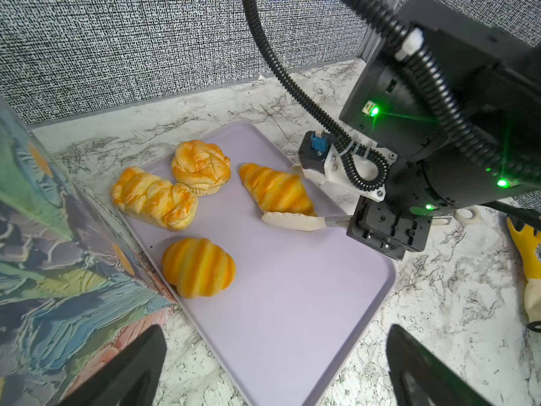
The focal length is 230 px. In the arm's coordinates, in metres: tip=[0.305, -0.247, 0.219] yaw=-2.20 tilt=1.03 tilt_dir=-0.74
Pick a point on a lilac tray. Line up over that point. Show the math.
Lilac tray: pixel (282, 327)
Spot straight below the gripper: (240, 352)
Offset right in the picture ≈ 0.052 m
Offset up in the picture ≈ 0.025 m
Picture right, in the arm's axes = (cos(yaw), sin(yaw)) = (cos(-2.20), sin(-2.20)) = (-0.589, -0.808)
Picture up, in the arm's axes = (-sin(yaw), cos(yaw)) = (0.808, -0.589)
Move = offset right × picture right + offset up × picture up = 0.052 × (-0.589, -0.808) + 0.025 × (0.808, -0.589) = (-0.010, -0.057) m
Target = tip + move = (0.305, -0.247) + (-0.010, -0.057) = (0.295, -0.304) m
Length of the move = √((-0.010)² + (-0.057)²) = 0.058 m
Lined up already (within 0.02 m)? 0.058 ≥ 0.02, so no
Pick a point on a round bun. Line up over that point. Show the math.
Round bun: pixel (199, 164)
Spot straight below the gripper: (240, 352)
Offset right in the picture ≈ -0.077 m
Offset up in the picture ≈ 0.223 m
Picture right, in the arm's axes = (cos(yaw), sin(yaw)) = (cos(-2.20), sin(-2.20)) = (-0.589, -0.808)
Picture up, in the arm's axes = (-sin(yaw), cos(yaw)) = (0.808, -0.589)
Move = offset right × picture right + offset up × picture up = -0.077 × (-0.589, -0.808) + 0.223 × (0.808, -0.589) = (0.226, -0.069) m
Target = tip + move = (0.305, -0.247) + (0.226, -0.069) = (0.531, -0.316) m
Length of the move = √(0.226² + (-0.069)²) = 0.236 m
Lined up already (within 0.02 m)? 0.236 ≥ 0.02, so no
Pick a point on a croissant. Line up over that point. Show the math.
Croissant: pixel (276, 189)
Spot straight below the gripper: (240, 352)
Offset right in the picture ≈ 0.039 m
Offset up in the picture ≈ 0.199 m
Picture right, in the arm's axes = (cos(yaw), sin(yaw)) = (cos(-2.20), sin(-2.20)) = (-0.589, -0.808)
Picture up, in the arm's axes = (-sin(yaw), cos(yaw)) = (0.808, -0.589)
Move = offset right × picture right + offset up × picture up = 0.039 × (-0.589, -0.808) + 0.199 × (0.808, -0.589) = (0.138, -0.149) m
Target = tip + move = (0.305, -0.247) + (0.138, -0.149) = (0.443, -0.396) m
Length of the move = √(0.138² + (-0.149)²) = 0.203 m
Lined up already (within 0.02 m)? 0.203 ≥ 0.02, so no
